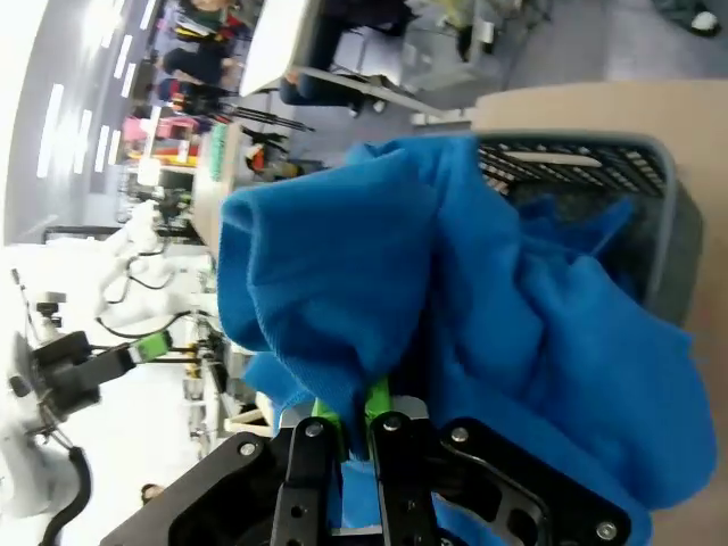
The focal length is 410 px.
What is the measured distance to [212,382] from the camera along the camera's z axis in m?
2.042

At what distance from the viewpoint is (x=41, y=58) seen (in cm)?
259.2

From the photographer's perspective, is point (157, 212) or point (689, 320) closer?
point (689, 320)

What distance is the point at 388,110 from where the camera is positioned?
219.8cm

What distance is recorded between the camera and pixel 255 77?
1.385m

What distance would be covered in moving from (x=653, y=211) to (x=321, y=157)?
2.863 meters

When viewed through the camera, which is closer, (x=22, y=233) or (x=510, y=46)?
(x=510, y=46)

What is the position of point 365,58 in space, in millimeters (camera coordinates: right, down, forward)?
(13, -1511, 2470)

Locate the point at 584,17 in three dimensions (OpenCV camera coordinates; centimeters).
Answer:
(78.4, -95.4, 109.7)

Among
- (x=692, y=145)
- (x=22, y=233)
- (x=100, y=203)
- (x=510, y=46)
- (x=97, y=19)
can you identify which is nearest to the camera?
(x=692, y=145)

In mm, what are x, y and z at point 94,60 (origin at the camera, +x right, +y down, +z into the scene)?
(-3481, -2912, 3962)

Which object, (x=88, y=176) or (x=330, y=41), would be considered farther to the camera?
(x=88, y=176)

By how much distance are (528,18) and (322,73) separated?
0.865 meters

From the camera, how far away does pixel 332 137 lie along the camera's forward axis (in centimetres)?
279.1

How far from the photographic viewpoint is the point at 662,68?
878mm

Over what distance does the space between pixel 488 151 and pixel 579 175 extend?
0.075 meters

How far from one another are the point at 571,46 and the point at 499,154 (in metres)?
1.316

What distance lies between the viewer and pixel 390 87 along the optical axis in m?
2.203

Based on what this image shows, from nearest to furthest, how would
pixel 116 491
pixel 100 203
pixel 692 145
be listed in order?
pixel 692 145, pixel 116 491, pixel 100 203

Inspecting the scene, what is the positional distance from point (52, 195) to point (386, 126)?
4071 mm

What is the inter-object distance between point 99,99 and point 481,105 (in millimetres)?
6068

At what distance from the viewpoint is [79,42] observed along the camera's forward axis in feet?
10.864

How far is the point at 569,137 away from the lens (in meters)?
0.208
